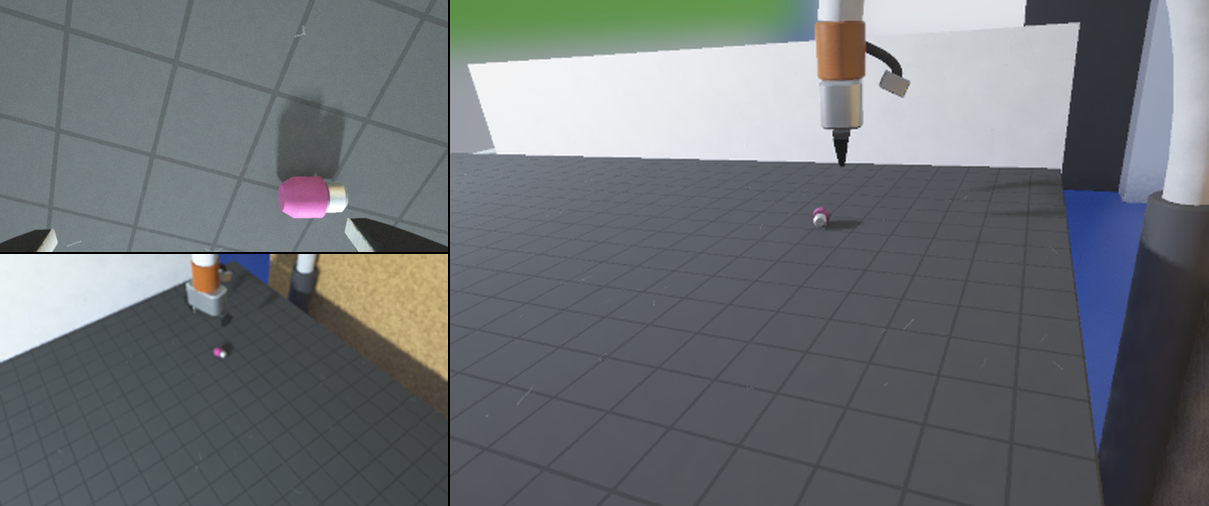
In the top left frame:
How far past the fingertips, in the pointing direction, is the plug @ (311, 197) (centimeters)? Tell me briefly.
Looking down the gripper's axis, the fingertips are behind the plug @ (311, 197) by 5.9 centimeters.
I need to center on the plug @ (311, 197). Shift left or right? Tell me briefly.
To center on the plug @ (311, 197), the arm must translate right.
